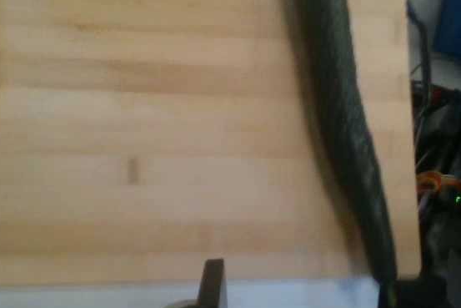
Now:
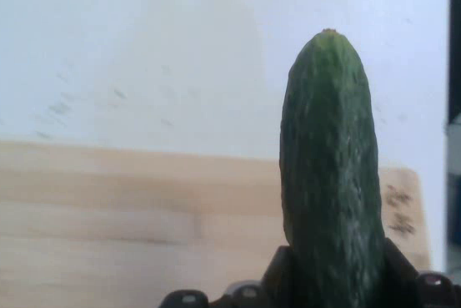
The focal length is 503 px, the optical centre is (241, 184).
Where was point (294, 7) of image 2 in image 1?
out of view
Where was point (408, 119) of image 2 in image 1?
out of view
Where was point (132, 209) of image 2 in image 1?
out of view
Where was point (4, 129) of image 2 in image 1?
out of view
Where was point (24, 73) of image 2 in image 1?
out of view
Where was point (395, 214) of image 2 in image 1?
out of view
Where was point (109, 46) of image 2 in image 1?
out of view
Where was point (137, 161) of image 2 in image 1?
out of view
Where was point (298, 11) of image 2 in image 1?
out of view
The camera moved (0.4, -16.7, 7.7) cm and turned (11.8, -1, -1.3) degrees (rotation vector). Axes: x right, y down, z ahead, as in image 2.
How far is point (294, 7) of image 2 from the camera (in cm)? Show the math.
Match in image 1: out of view, so can't triangulate
Depth ≈ 45.5 cm
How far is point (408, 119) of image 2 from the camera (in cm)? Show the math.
Match in image 1: out of view, so can't triangulate
Depth ≈ 43.4 cm
